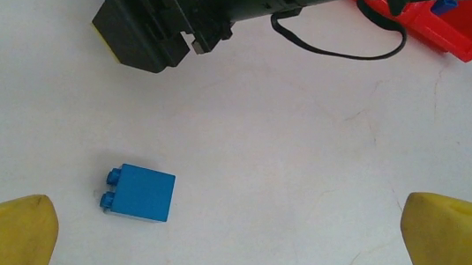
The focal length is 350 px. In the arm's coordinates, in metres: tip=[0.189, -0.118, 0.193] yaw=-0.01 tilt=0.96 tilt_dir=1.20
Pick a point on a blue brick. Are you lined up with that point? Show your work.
Blue brick: at (140, 194)
Going straight down, the gripper lands at: (111, 228)
Offset right in the image ~ 0.012 m
Offset up in the image ~ 0.021 m
Image right, in the arm's axes = (cos(yaw), sin(yaw)) = (cos(-0.01), sin(-0.01)) = (1.000, -0.010)
Image up, in the arm's axes = (-sin(yaw), cos(yaw)) = (0.010, 1.000)
Move = offset right * image right + offset up * image up = 0.012 * (1.000, -0.010) + 0.021 * (0.010, 1.000) = (0.012, 0.021) m
Target = tip + move = (0.189, -0.118) + (0.012, 0.021) = (0.201, -0.097) m
Length of the move = sqrt(0.012**2 + 0.021**2) = 0.024 m
Lined up (within 0.02 m)? 0.024 >= 0.02, so no
